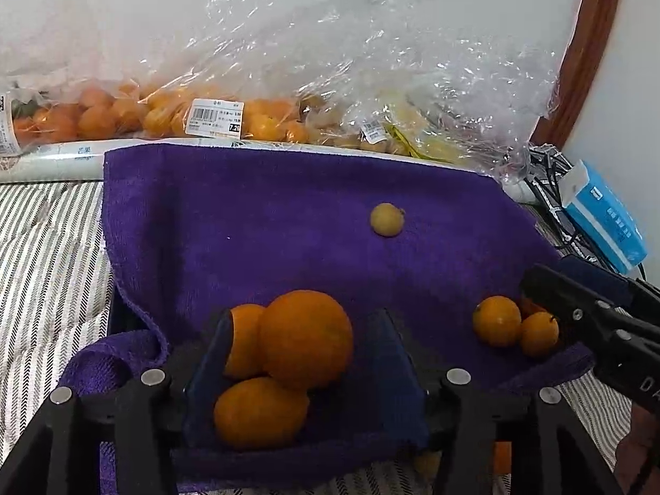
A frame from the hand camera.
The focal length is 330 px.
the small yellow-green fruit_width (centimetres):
2.8
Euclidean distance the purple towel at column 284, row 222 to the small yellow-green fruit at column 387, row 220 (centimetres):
7.8
